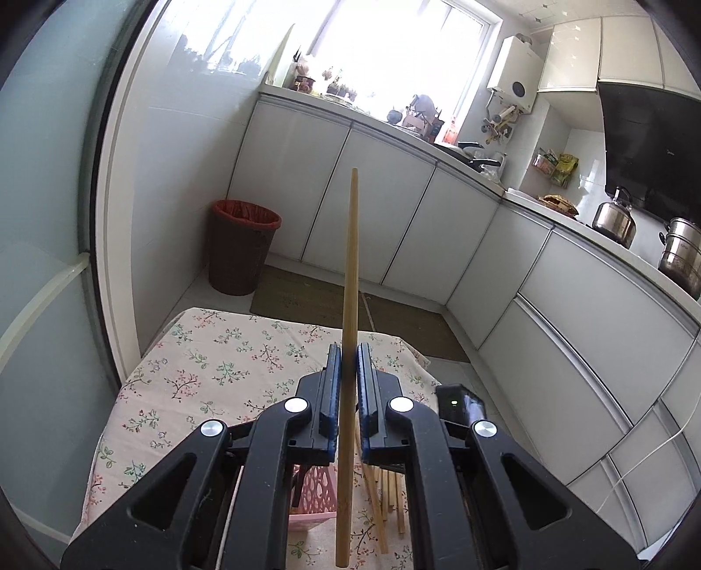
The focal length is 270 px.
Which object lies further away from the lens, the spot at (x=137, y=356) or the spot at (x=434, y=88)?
the spot at (x=434, y=88)

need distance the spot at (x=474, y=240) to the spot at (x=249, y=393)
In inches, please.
48.7 inches

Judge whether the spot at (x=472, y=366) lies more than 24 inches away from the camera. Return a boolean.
true

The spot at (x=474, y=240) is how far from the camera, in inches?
48.9 inches

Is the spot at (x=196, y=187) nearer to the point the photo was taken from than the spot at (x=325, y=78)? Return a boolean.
true

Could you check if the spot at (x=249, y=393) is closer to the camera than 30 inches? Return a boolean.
true

